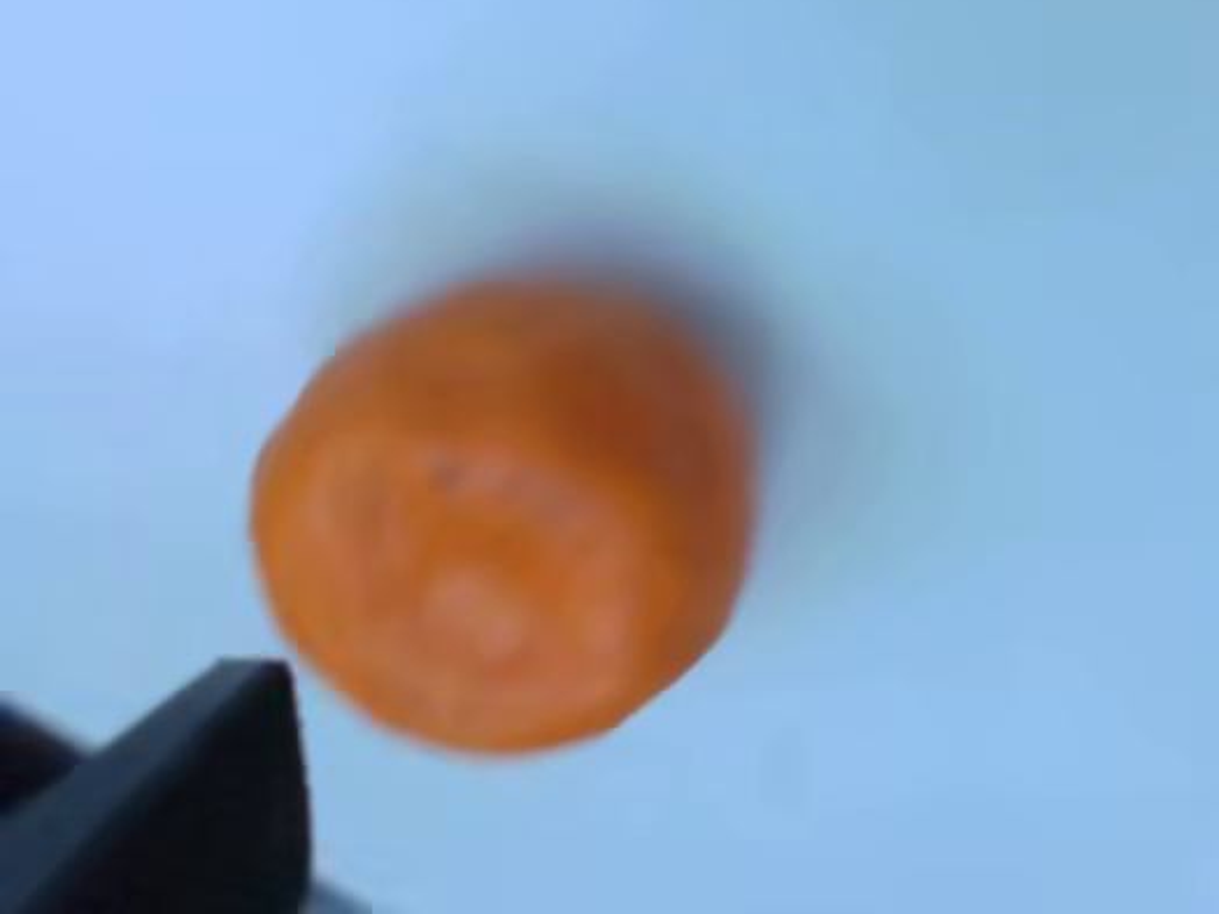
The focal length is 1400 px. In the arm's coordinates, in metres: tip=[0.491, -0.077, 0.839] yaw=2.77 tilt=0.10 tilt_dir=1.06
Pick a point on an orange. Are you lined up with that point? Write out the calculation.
Orange: pixel (501, 510)
Spot straight below the gripper: (774, 211)
Error right in the image ≈ -0.037 m
Error up in the image ≈ -0.019 m
Image right, in the arm's axes = (cos(yaw), sin(yaw)) = (cos(2.77), sin(2.77)) = (-0.932, 0.363)
Image up, in the arm's axes = (-sin(yaw), cos(yaw)) = (-0.363, -0.932)
Move = error right * image right + error up * image up = -0.037 * (-0.932, 0.363) + (-0.019) * (-0.363, -0.932) = (0.041, 0.004) m
New position = tip + move = (0.491, -0.077) + (0.041, 0.004) = (0.532, -0.073) m
Length of the move = sqrt(0.041^2 + 0.004^2) = 0.041 m
Lined up (within 0.02 m)? 0.041 >= 0.02, so no
